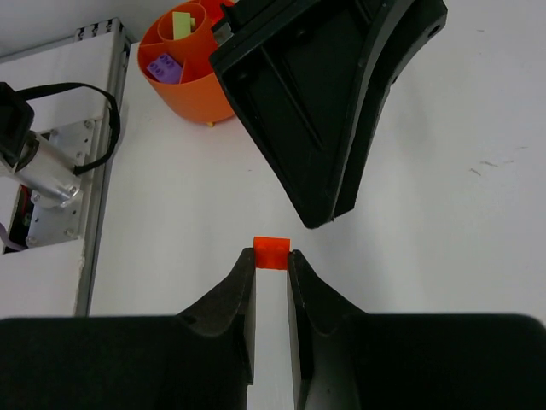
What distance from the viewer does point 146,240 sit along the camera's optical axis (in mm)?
424

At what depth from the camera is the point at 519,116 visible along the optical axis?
377mm

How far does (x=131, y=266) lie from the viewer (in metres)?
0.41

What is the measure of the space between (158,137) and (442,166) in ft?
1.25

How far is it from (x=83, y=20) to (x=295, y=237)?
0.62 metres

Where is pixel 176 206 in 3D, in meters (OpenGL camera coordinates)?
(-0.133, 0.004, -0.434)

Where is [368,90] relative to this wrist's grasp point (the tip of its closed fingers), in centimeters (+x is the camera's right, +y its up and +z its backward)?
(5.0, 8.5, -2.9)

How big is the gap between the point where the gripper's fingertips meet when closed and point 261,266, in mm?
6

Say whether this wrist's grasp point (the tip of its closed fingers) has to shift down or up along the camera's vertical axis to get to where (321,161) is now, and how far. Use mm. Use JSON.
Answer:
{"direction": "up", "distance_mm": 42}

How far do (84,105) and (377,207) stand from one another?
48.3cm

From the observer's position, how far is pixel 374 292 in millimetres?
339

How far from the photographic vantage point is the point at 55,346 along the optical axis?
32 millimetres

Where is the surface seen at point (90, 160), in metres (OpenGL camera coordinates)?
(-0.276, 0.072, -0.487)

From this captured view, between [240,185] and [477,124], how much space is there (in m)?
0.29

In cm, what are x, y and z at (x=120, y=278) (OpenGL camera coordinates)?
(-19.6, -8.5, -41.2)

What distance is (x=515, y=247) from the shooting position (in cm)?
32.6

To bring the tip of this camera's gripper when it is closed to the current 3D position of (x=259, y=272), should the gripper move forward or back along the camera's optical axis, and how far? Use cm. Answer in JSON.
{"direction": "forward", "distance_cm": 22.5}

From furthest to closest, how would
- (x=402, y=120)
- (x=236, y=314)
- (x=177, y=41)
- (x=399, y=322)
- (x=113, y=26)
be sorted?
(x=113, y=26), (x=402, y=120), (x=177, y=41), (x=236, y=314), (x=399, y=322)

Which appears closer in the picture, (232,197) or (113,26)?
(232,197)

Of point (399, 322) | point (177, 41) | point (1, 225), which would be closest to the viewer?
point (399, 322)

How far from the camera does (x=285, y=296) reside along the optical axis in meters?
0.36

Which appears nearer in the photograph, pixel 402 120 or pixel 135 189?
pixel 402 120

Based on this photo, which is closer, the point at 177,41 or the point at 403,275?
the point at 403,275

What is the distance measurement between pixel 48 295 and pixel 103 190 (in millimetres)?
153

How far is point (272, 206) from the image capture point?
402 mm

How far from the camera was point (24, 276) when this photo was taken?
17.17 inches

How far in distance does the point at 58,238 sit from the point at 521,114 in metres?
0.59
